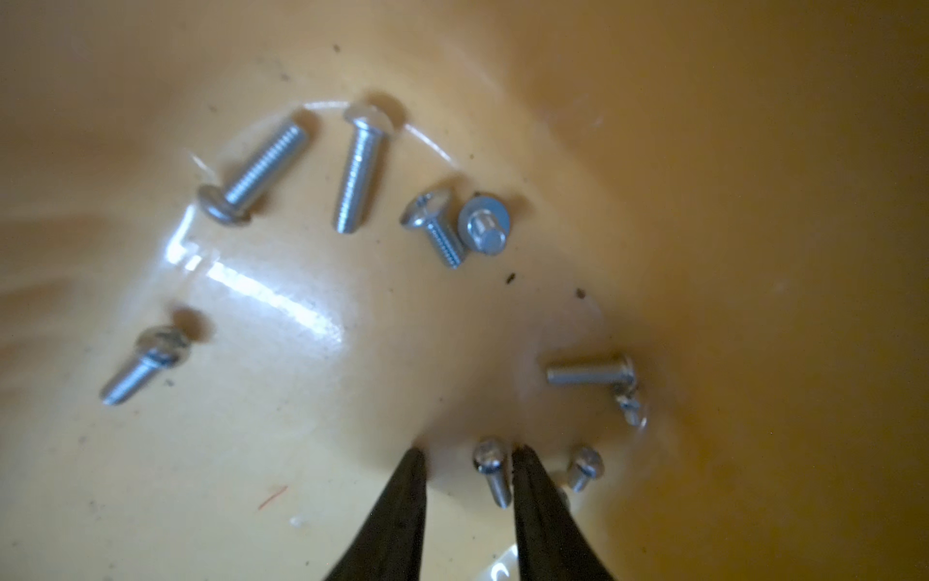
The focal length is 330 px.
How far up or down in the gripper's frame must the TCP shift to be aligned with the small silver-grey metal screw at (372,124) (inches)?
3.4in up

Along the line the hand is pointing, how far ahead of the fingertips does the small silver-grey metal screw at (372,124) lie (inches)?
0.4in

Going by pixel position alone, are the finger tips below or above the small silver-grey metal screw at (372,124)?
Below

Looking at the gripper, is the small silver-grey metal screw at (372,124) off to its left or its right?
Left

